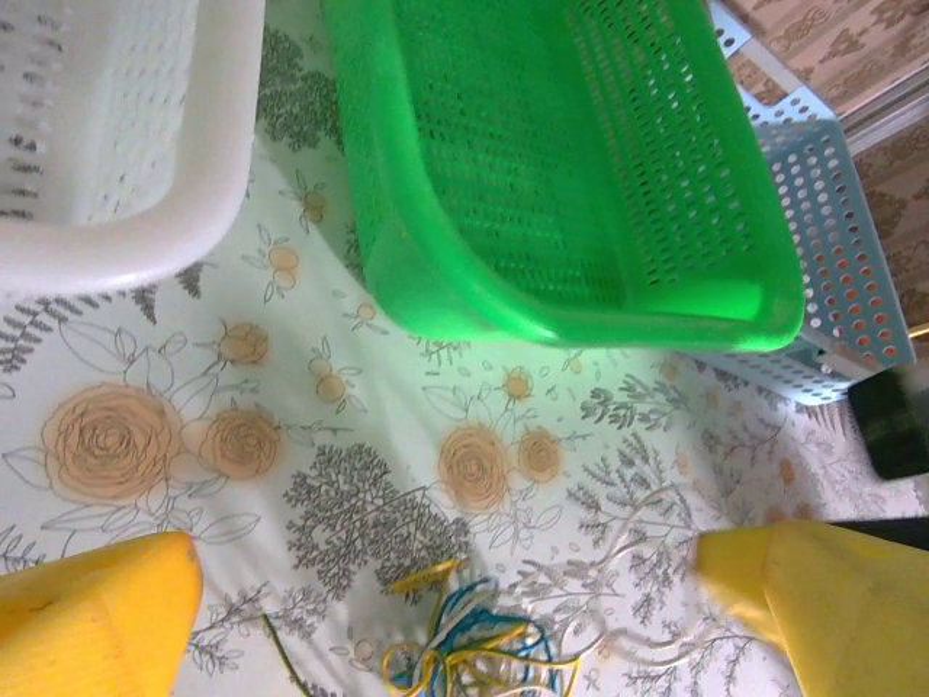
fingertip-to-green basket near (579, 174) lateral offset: 73 mm right
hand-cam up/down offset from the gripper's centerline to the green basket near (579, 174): 10 mm up
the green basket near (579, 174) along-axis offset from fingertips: 335 mm
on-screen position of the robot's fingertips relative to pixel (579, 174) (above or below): below
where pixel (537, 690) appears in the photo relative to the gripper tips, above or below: below
